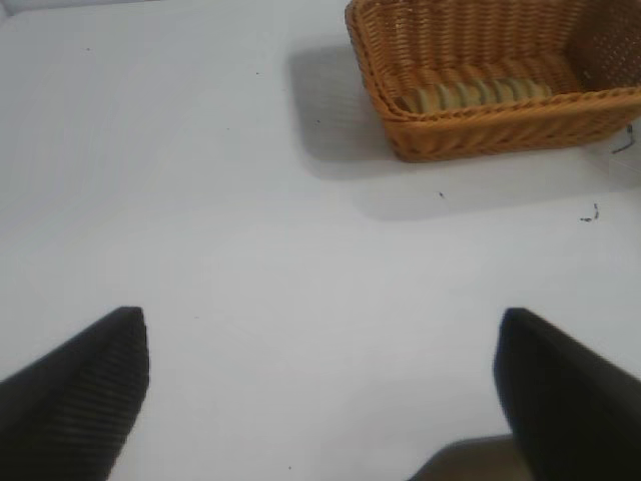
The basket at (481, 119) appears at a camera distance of 0.375 m.
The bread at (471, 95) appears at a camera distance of 0.473 m.
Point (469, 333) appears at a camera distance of 0.354 m.
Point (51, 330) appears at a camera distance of 0.363 m.
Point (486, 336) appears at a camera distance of 0.353 m.
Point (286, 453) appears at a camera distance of 0.310 m.
